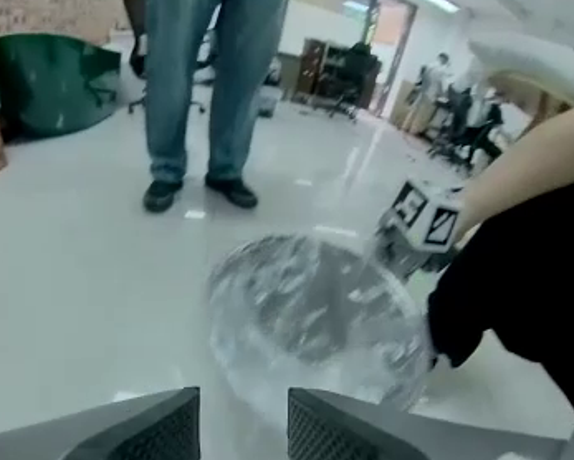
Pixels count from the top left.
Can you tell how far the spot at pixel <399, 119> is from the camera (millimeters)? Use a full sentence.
The depth of the spot at pixel <399, 119> is 5027 mm.
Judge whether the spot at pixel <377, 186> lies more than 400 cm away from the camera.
no
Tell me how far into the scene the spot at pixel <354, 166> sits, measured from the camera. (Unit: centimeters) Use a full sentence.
From the lens, the spot at pixel <354, 166> is about 182.1 cm away.
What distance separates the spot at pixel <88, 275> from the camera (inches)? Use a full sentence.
The camera sees the spot at pixel <88, 275> at a depth of 20.5 in.
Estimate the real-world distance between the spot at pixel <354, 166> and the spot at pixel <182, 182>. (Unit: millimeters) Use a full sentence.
A string stretched from the spot at pixel <354, 166> to the spot at pixel <182, 182> would measure 1269 mm.
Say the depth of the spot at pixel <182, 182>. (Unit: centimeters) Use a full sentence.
The camera is separated from the spot at pixel <182, 182> by 97.3 cm.
